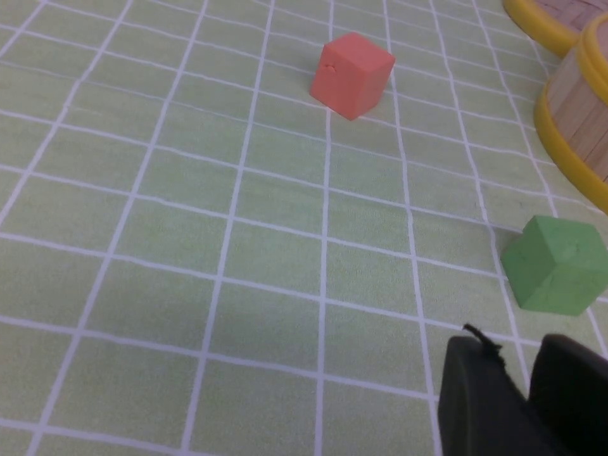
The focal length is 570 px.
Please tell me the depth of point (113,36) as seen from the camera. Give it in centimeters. It's about 35.9 cm away.
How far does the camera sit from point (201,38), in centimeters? I'd say 38.7 cm.
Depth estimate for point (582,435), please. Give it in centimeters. It's roughly 9.9 cm from the lens.
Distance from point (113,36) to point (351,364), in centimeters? About 25.6 cm, straight-line.
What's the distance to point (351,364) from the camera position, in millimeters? Estimated at 238 mm.
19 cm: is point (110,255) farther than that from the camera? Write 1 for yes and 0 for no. 1
